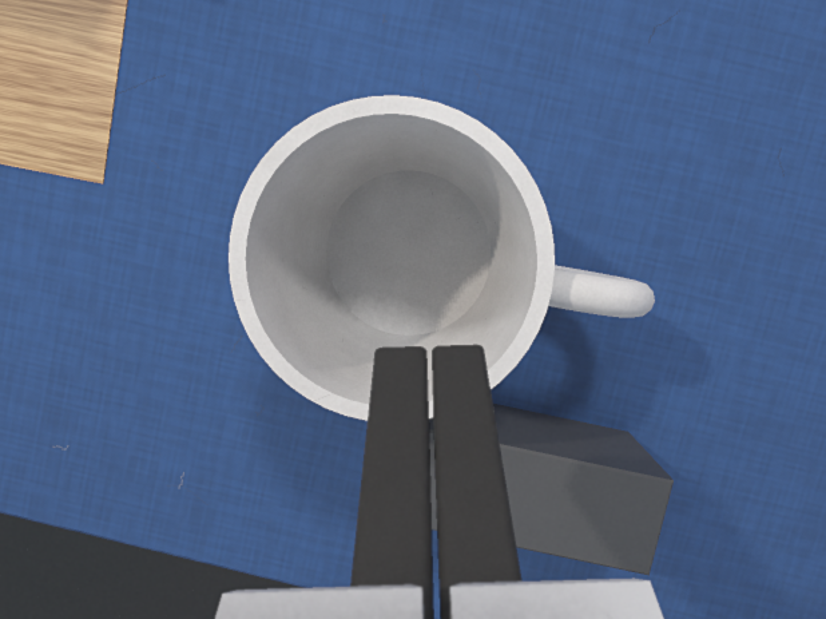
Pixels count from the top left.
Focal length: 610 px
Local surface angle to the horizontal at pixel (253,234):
88 deg
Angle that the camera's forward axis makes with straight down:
8 deg
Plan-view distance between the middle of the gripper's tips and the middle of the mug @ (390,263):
2.2 cm
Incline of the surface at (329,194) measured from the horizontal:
83 deg
